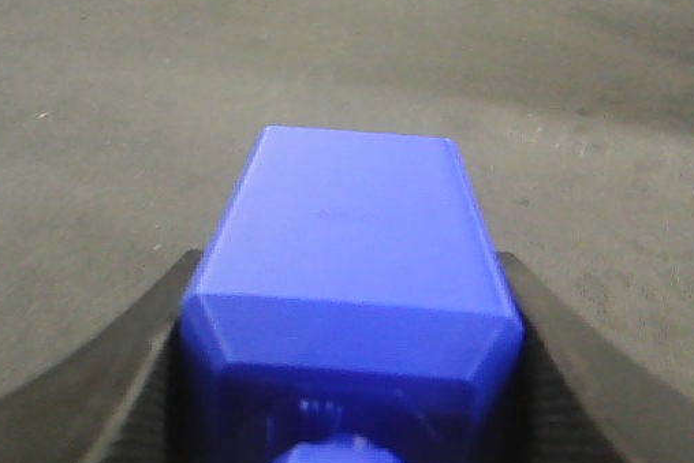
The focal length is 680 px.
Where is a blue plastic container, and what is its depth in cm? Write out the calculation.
Pixel: (350, 325)
Edge pixels: (183, 304), (514, 304)
Span in the image = 514 - 183 = 331 px
Physical span ~ 4.6 cm
Depth = focal length * physical span / span in the image = 680 * 4.6 / 331 = 9.5 cm
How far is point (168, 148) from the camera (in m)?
0.52
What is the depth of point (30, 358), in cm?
35.9
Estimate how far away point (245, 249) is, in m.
0.10
